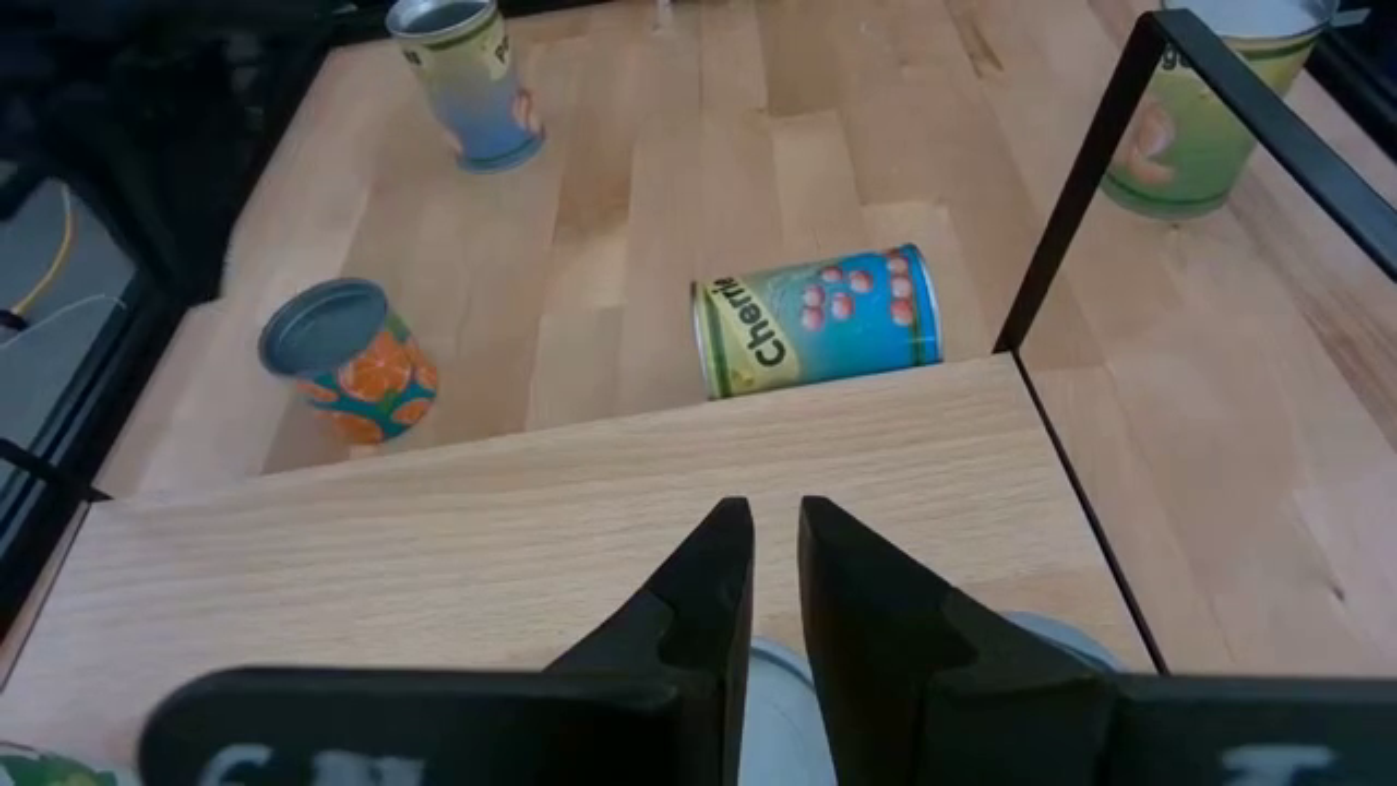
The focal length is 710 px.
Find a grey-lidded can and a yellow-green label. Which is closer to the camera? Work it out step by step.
Grey-lidded can: at (448, 31), depth ~ 41.3 cm
Yellow-green label: at (1186, 145), depth ~ 34.2 cm
Comparison: 34.2 < 41.3
Answer: yellow-green label
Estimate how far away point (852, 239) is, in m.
0.400
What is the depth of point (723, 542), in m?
0.088
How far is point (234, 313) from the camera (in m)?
0.439
